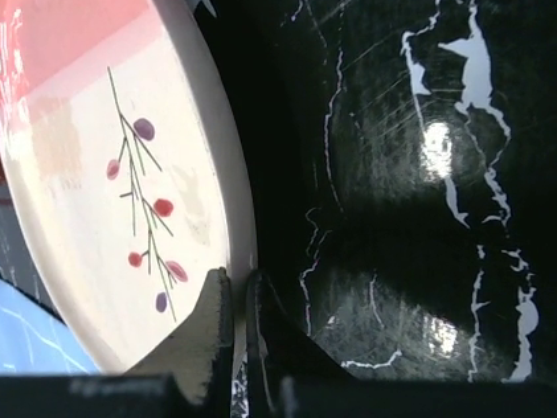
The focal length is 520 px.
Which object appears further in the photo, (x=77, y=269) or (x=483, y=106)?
(x=77, y=269)

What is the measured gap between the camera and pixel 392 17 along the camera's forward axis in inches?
4.53

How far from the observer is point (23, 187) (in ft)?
0.858

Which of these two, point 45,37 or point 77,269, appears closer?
point 45,37

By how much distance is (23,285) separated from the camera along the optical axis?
38.6cm

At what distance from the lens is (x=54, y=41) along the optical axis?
20.4 centimetres

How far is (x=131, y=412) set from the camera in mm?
32

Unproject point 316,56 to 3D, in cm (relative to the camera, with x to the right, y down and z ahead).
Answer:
(1.0, -3.9, 13.2)

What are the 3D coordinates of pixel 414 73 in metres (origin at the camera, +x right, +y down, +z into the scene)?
(0.030, -0.030, 0.116)

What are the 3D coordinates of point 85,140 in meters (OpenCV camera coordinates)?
(-0.081, -0.029, 0.214)

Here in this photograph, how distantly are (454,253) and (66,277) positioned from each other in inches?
8.22

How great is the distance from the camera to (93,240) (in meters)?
0.237

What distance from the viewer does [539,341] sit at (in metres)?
0.114

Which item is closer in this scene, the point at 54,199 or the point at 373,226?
the point at 373,226

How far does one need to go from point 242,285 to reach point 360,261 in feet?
0.107

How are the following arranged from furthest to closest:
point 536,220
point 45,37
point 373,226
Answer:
point 45,37, point 373,226, point 536,220

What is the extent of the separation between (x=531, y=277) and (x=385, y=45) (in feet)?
0.194

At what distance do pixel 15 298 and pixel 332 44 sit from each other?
0.378 m

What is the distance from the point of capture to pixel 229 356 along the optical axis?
8.8cm

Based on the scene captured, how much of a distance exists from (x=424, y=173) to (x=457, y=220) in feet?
0.042

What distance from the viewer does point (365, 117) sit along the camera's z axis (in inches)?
5.03

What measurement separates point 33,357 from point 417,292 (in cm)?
39.0

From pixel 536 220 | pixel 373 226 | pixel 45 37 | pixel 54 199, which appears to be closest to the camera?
pixel 536 220
